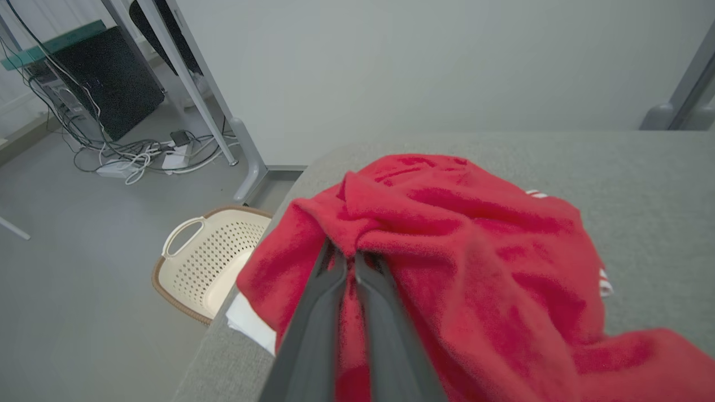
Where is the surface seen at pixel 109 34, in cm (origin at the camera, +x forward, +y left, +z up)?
(139.8, 128.3, 86.8)

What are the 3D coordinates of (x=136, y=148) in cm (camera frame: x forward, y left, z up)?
(139.0, 112.3, 27.0)

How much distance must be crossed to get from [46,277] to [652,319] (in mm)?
1377

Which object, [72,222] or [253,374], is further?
[72,222]

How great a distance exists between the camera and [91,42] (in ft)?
4.261

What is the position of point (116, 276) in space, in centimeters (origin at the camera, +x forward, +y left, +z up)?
(79.0, 71.7, -22.6)

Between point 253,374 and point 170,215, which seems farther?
point 170,215

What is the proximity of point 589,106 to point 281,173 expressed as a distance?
825mm

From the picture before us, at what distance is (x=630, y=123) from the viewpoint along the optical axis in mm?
534

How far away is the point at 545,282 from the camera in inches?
4.53

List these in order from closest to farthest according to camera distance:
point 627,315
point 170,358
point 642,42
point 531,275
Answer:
point 531,275 < point 627,315 < point 642,42 < point 170,358

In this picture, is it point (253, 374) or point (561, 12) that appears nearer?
point (253, 374)

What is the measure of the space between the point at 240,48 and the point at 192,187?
62.3 cm

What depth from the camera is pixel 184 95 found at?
1.811 meters

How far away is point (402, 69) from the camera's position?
583mm

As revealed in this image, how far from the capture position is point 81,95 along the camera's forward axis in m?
1.290

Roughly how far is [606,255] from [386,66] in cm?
53.2

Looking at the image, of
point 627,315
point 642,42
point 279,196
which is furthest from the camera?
point 279,196

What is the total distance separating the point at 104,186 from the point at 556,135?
1.586 m

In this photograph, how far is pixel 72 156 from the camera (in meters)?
1.481

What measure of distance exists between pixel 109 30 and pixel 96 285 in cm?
139.0

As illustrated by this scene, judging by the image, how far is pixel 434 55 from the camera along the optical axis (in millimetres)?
548

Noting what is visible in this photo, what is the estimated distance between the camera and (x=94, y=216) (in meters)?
1.032
